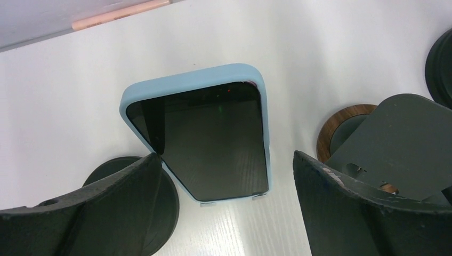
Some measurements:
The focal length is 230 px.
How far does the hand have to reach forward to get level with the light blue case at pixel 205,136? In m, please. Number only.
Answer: 0.005
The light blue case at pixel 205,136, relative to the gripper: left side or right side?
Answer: left
